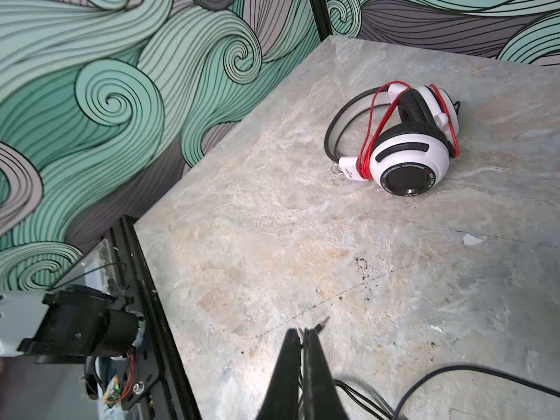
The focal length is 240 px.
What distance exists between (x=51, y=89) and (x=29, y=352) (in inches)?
16.40

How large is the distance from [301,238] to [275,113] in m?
0.334

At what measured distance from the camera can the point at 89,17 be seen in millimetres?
444

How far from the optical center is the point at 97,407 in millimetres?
405

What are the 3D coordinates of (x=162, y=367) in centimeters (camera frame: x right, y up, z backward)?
(-17.9, -22.8, -38.6)

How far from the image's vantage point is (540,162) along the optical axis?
283 mm

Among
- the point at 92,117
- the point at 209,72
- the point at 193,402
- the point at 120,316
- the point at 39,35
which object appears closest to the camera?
the point at 193,402

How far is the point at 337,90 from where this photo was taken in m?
0.529

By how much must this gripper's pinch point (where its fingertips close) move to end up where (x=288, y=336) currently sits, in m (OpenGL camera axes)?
(-0.004, 0.006, 0.009)

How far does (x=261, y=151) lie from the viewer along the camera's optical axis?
538 mm

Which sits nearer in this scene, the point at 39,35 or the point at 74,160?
the point at 39,35

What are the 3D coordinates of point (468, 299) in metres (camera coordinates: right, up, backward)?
(0.217, -0.096, -0.255)

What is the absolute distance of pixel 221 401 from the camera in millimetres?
326

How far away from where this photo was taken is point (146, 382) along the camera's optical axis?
377 mm

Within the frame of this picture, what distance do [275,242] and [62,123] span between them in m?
0.476

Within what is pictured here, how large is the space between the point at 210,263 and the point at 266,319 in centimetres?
15.4

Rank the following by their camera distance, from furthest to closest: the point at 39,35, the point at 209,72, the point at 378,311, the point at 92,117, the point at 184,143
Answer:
1. the point at 184,143
2. the point at 209,72
3. the point at 92,117
4. the point at 39,35
5. the point at 378,311

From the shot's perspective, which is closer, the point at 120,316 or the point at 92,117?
the point at 120,316

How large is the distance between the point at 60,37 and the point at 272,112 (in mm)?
395

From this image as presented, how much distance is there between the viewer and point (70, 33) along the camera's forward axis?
443 millimetres

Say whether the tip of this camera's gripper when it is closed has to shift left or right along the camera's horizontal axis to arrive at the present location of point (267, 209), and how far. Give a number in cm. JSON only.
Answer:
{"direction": "left", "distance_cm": 2.8}

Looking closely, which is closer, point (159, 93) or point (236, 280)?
point (236, 280)

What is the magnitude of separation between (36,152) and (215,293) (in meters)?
0.442

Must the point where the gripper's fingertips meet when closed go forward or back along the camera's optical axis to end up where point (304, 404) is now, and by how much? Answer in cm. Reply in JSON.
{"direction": "back", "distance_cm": 3.0}

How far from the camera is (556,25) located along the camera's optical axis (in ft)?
1.038

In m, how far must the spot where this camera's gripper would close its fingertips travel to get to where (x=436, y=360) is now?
0.244

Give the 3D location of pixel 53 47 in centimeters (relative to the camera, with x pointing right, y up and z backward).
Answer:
(-39.0, 26.3, -44.2)
